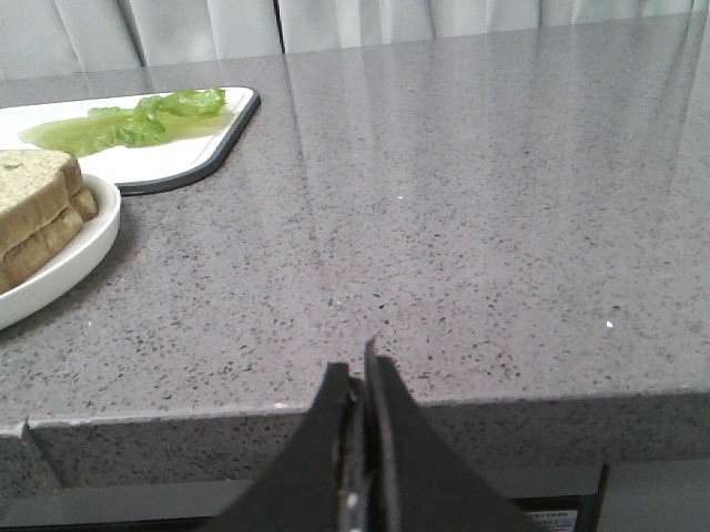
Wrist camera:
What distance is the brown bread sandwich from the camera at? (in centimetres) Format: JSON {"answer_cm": 29.5}
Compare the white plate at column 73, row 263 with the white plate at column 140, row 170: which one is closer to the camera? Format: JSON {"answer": "white plate at column 73, row 263"}
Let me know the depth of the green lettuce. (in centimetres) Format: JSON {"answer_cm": 44.4}
